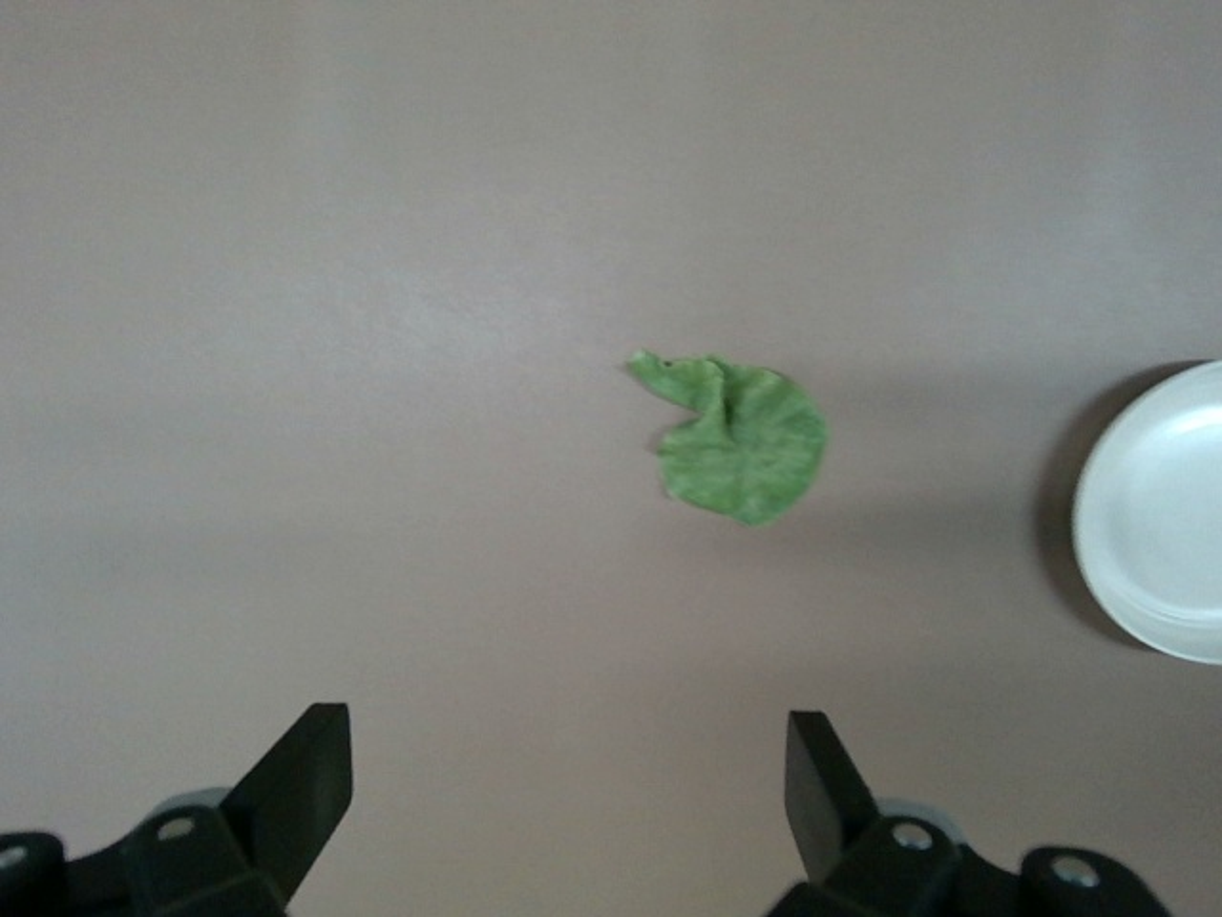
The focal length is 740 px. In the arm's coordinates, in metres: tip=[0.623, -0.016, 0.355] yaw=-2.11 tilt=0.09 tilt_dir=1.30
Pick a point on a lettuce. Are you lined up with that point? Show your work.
Lettuce: at (736, 436)
Going straight down, the gripper lands at: (645, 499)
Error right in the image: about 0.062 m
Error up in the image: about 0.043 m
Image right, in the arm's axes = (cos(yaw), sin(yaw)) = (cos(-2.11), sin(-2.11)) = (-0.513, -0.858)
Image up, in the arm's axes = (-sin(yaw), cos(yaw)) = (0.858, -0.513)
Move = error right * image right + error up * image up = 0.062 * (-0.513, -0.858) + 0.043 * (0.858, -0.513) = (0.005, -0.075) m
Target = tip + move = (0.623, -0.016) + (0.005, -0.075) = (0.628, -0.091) m
Length of the move = sqrt(0.005^2 + (-0.075)^2) = 0.075 m
Lined up (within 0.02 m)? 0.075 >= 0.02, so no
